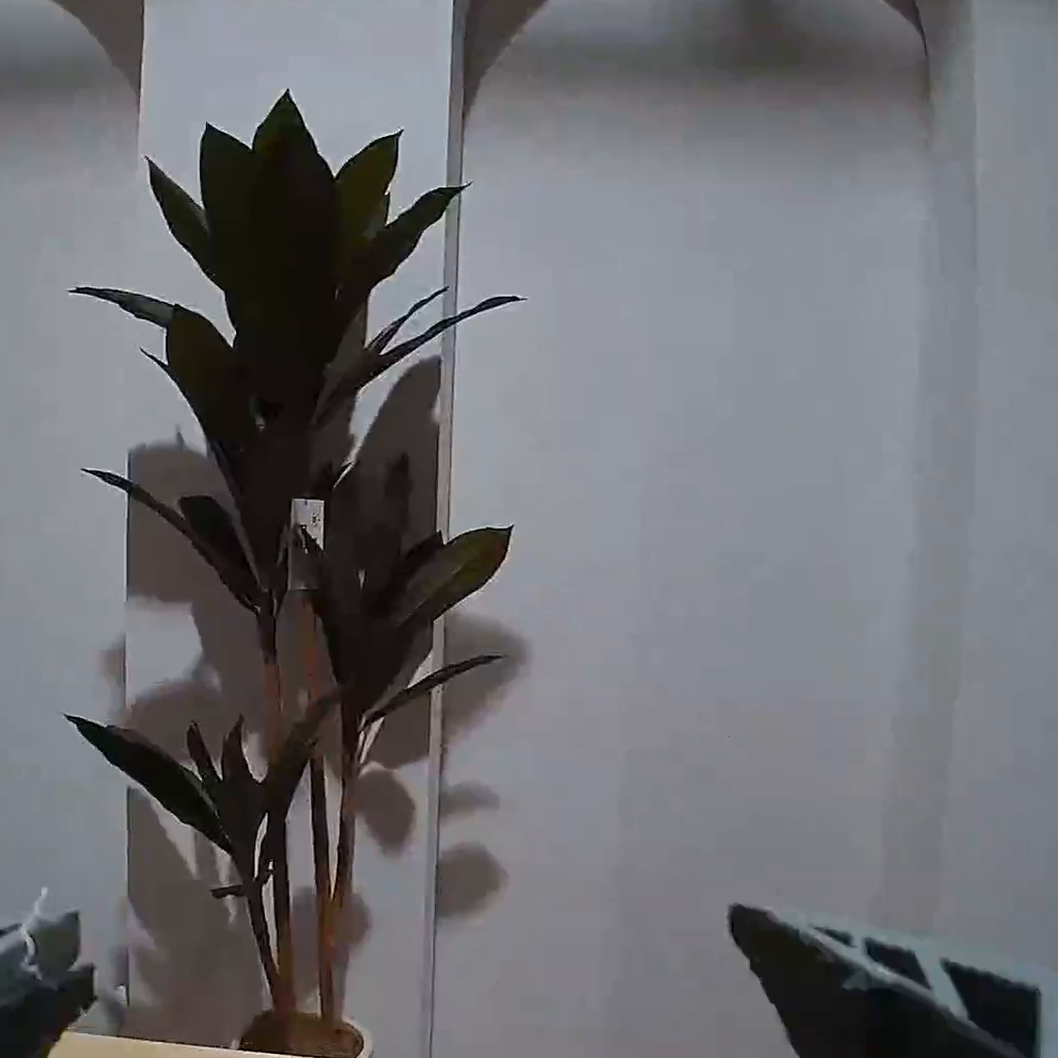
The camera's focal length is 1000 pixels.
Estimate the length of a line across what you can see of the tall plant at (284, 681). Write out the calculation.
Real size ≈ 122.0 cm
Opposite edges: (274, 1011), (302, 116)
Size in pixels = √((302 - 274)² + (1011 - 116)²) = 895 px
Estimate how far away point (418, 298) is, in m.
1.484
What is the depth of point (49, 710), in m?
1.787
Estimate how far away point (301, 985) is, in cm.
156.8
